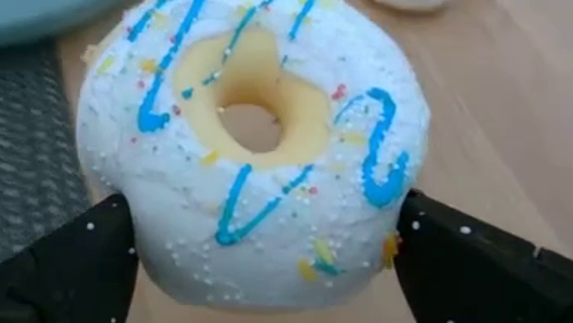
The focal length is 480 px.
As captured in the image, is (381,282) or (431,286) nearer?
(431,286)

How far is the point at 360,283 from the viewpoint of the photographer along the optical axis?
0.308ft

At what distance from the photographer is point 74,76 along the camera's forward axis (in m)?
0.178

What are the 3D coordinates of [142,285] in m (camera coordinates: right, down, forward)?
(-0.045, 0.038, 0.147)

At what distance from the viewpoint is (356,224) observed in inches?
3.50

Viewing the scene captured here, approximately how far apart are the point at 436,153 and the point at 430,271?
0.097 metres

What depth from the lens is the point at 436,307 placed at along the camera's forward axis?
9.2 centimetres

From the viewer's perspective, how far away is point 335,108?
9.4cm

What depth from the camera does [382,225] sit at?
0.092 metres

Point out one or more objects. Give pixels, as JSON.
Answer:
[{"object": "white donut", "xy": [252, 137]}]

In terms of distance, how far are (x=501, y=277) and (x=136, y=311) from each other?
106 mm

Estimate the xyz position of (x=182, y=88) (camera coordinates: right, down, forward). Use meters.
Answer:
(-0.020, -0.014, 0.092)

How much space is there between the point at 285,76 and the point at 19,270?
0.061 metres

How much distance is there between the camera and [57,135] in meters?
0.164

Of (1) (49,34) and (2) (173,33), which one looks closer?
(2) (173,33)

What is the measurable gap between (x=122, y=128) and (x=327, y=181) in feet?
0.131

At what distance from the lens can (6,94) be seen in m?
0.169

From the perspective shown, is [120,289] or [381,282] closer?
[120,289]
